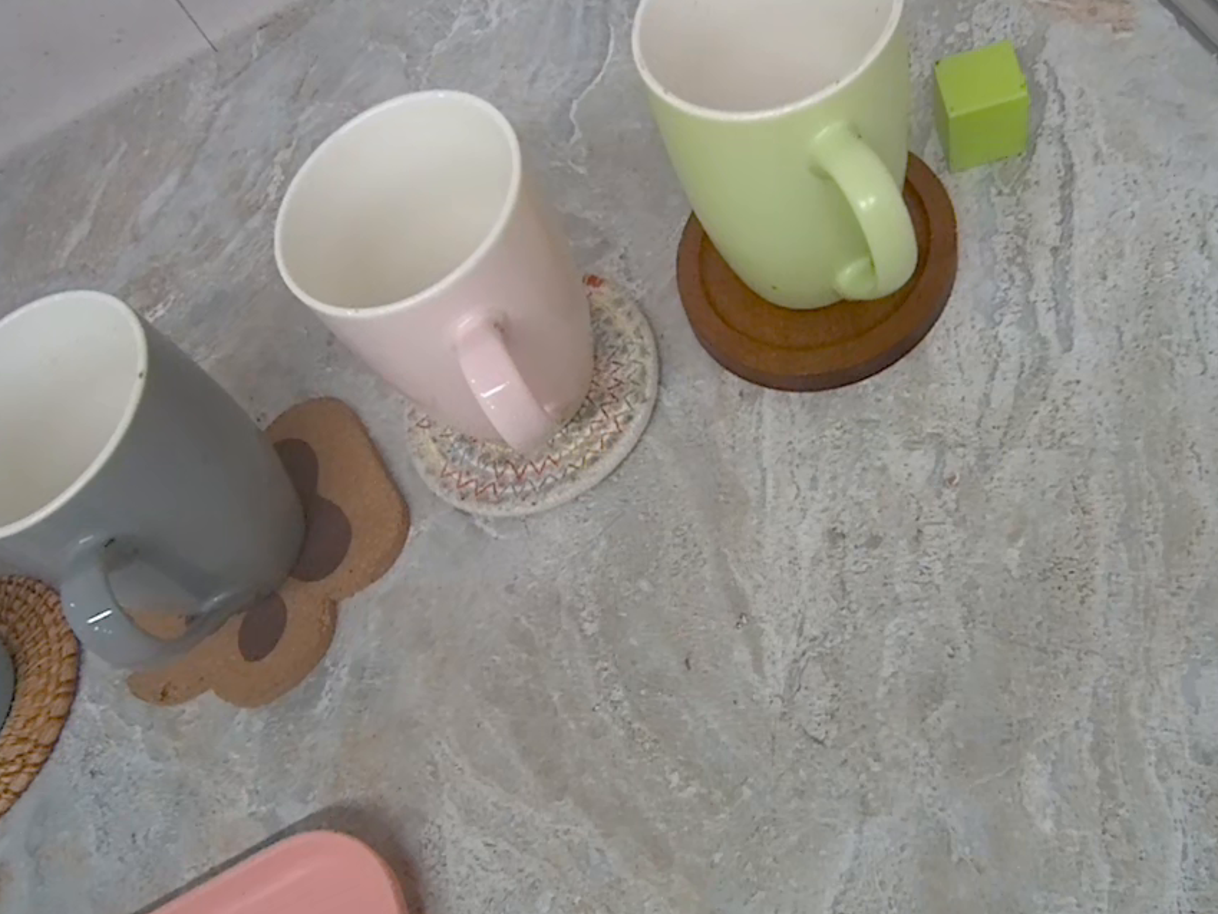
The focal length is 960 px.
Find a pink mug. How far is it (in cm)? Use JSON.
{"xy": [452, 218], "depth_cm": 34.1}
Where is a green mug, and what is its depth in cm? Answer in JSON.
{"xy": [768, 33], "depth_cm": 32.8}
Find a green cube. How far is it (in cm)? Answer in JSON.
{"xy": [979, 81], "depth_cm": 36.2}
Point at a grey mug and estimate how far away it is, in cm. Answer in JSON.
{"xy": [128, 500], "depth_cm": 28.7}
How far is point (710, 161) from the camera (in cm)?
29.9
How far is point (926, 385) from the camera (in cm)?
34.9
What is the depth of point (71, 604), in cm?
27.7
